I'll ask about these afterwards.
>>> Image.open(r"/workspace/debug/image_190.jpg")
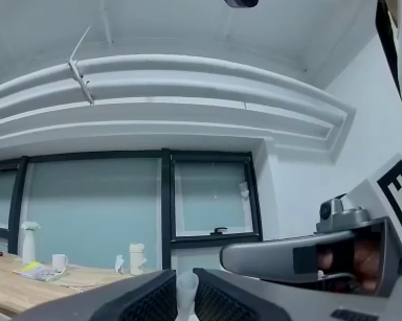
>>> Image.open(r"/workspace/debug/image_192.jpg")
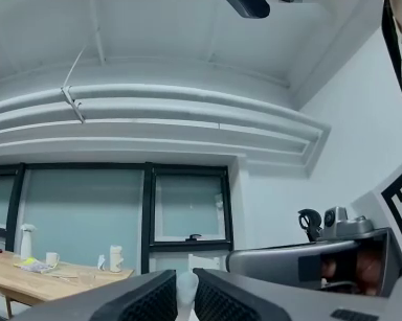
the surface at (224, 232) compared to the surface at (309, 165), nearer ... surface at (224, 232)
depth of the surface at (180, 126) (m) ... 1.49
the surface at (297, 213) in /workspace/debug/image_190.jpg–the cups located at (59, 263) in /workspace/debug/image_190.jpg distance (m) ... 1.83
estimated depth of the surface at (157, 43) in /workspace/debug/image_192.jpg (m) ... 1.77
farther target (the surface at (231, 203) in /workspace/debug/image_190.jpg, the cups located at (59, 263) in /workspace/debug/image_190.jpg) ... surface at (231, 203) in /workspace/debug/image_190.jpg
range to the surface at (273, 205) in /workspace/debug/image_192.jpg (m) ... 1.53
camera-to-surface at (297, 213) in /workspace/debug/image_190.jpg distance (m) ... 1.27
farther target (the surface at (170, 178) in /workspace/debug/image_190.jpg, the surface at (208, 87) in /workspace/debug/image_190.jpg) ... surface at (170, 178) in /workspace/debug/image_190.jpg
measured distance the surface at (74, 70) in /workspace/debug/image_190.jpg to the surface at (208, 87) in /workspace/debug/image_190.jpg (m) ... 0.91
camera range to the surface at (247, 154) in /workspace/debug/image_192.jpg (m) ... 1.71
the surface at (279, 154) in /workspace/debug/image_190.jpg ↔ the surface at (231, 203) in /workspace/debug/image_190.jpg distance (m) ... 0.67
